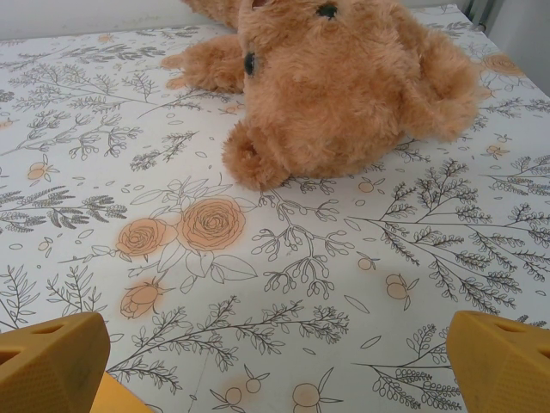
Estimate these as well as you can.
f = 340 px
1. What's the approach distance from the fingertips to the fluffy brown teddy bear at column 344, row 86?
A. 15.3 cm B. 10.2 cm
B.
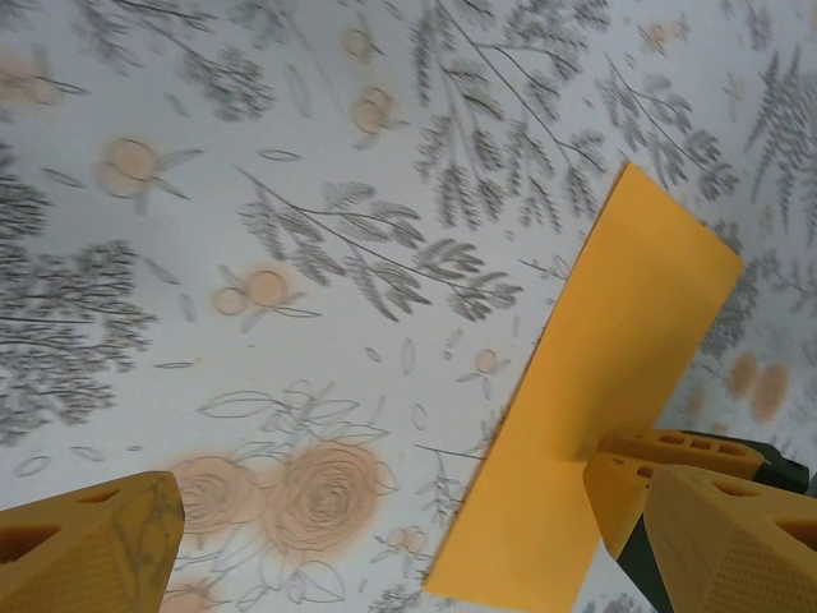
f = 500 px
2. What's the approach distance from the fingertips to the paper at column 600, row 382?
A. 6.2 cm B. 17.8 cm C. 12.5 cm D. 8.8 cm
C.
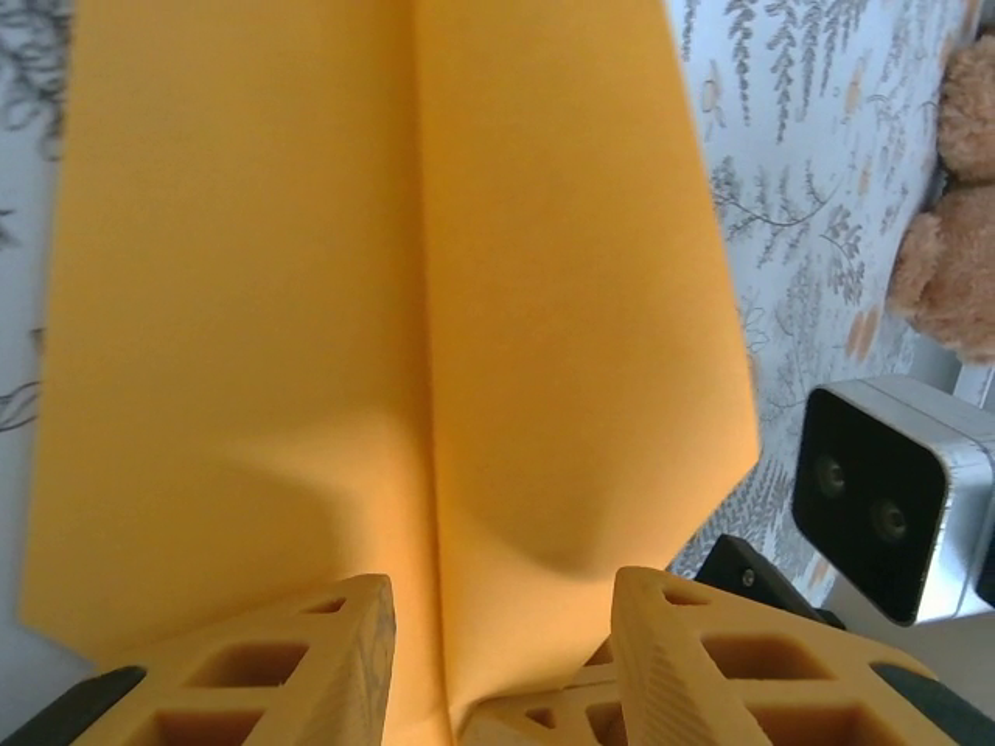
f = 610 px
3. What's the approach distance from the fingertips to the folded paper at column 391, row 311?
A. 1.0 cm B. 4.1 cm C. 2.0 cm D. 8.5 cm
C.
